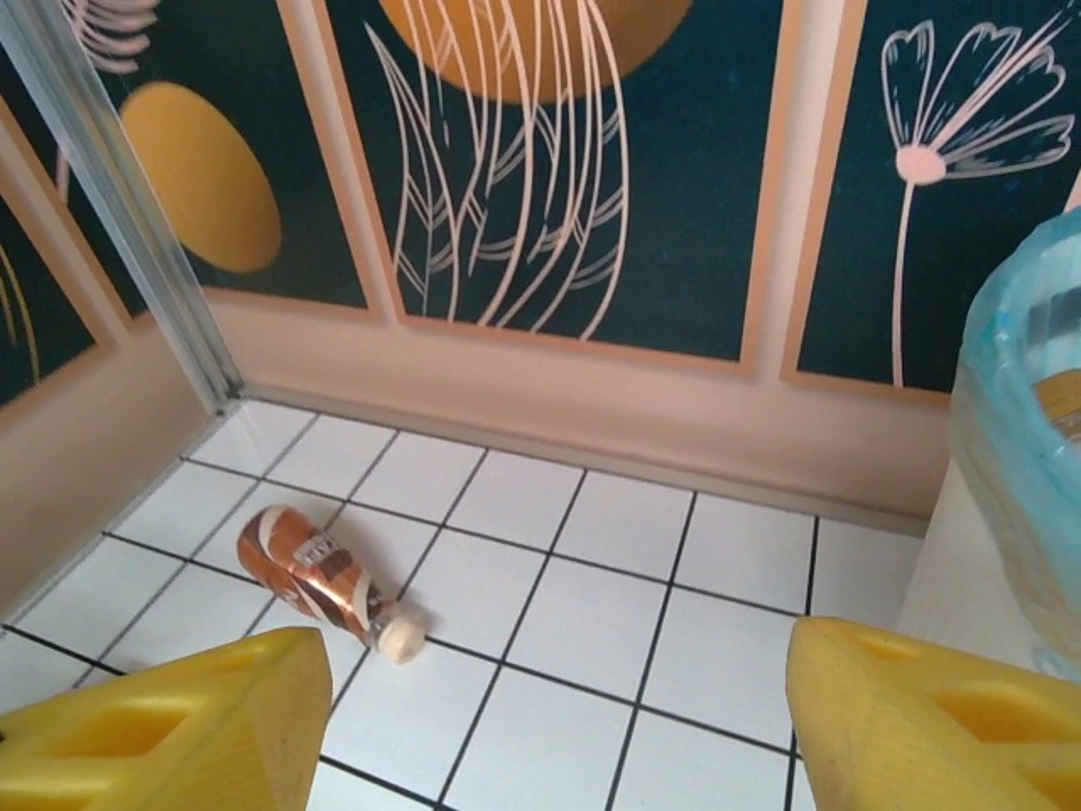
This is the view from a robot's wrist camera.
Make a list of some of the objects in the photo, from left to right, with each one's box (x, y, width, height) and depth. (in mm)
1. brown plastic bottle: [238, 507, 186, 157], 496 mm
2. white trash bin: [897, 210, 184, 473], 243 mm

